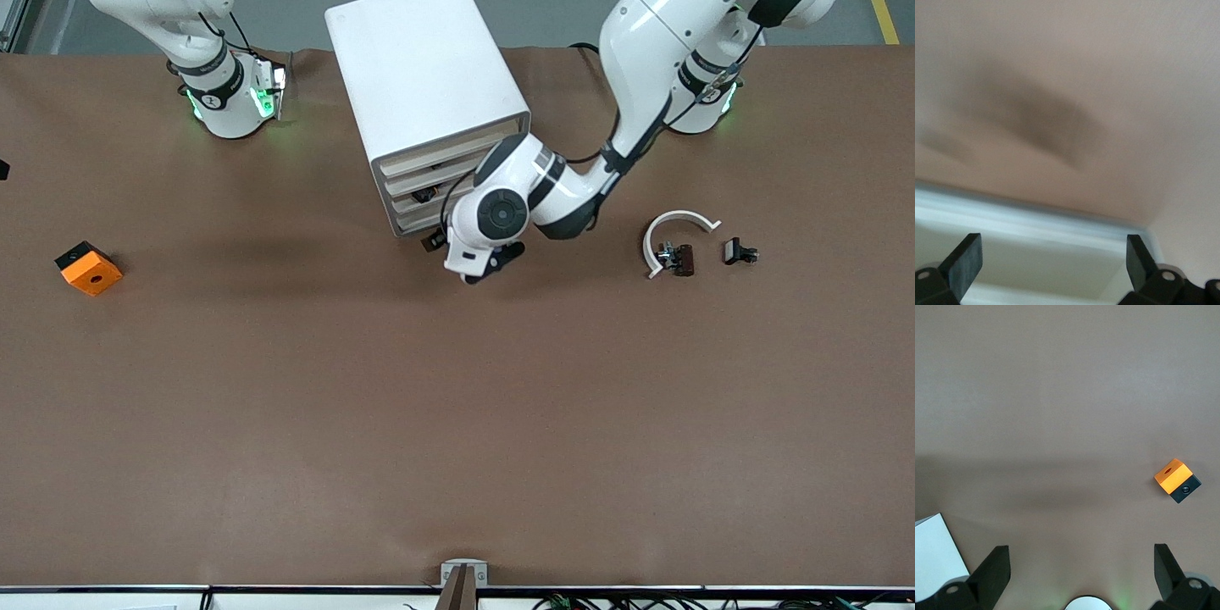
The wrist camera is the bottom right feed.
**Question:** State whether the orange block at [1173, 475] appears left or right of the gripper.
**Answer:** right

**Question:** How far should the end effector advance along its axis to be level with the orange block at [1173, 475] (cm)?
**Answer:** 39.0

